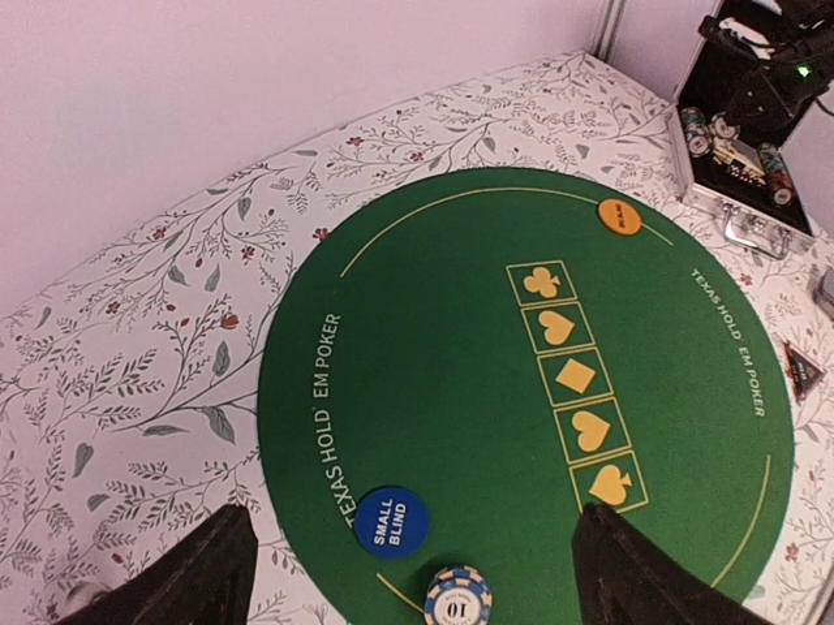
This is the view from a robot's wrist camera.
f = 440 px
Operator: What's the distance from the claw tips to the blue button located at (x=392, y=517)?
a. 0.195 m
b. 0.360 m
Robot: a
